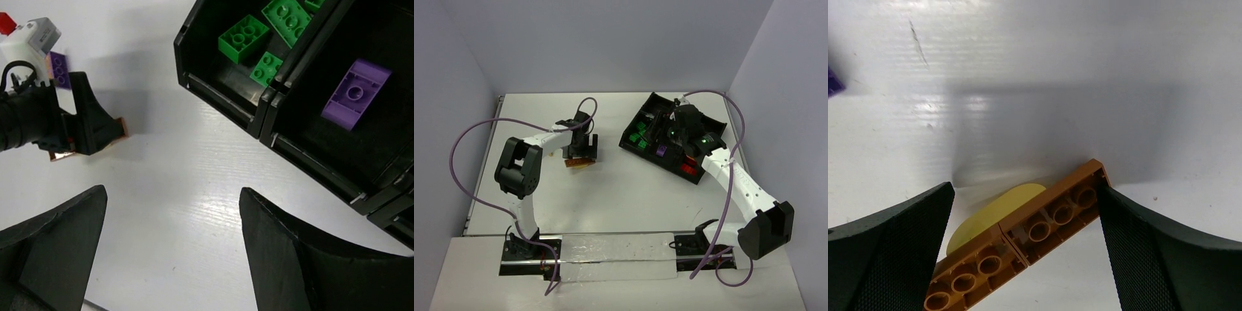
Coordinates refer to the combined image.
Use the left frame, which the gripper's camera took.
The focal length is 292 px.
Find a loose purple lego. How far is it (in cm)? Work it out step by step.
Location: (57, 68)
Endpoints: (54, 52), (60, 87)
Apparent size = √((60 - 54)² + (87 - 52)²) = 36 px
Real size ≈ 6.0 cm
Distance = focal length × real size / apparent size = 292 × 6.0 / 36 = 48.7 cm
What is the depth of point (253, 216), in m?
0.117
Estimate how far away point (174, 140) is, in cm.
39.1
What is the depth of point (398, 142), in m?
0.266
